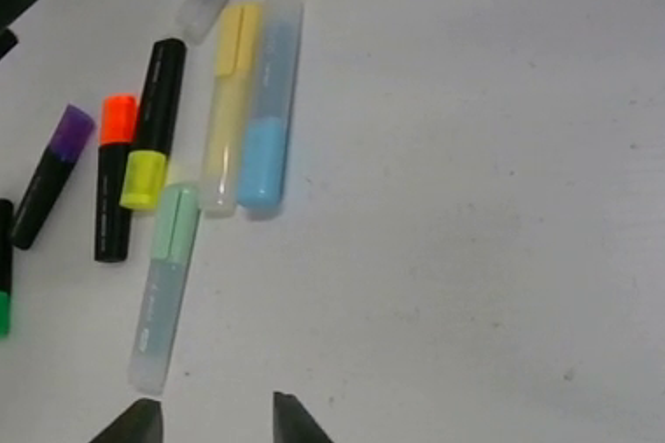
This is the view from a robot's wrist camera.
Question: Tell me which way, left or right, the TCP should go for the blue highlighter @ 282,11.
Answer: right

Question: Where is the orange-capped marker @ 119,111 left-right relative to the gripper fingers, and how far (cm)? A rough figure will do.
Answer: left: 7

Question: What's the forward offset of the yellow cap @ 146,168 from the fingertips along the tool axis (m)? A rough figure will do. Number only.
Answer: 0.25

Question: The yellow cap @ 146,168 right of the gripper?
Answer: no

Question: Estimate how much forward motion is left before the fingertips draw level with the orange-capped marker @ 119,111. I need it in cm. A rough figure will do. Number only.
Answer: 30

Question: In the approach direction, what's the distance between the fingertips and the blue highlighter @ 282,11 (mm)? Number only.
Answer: 282

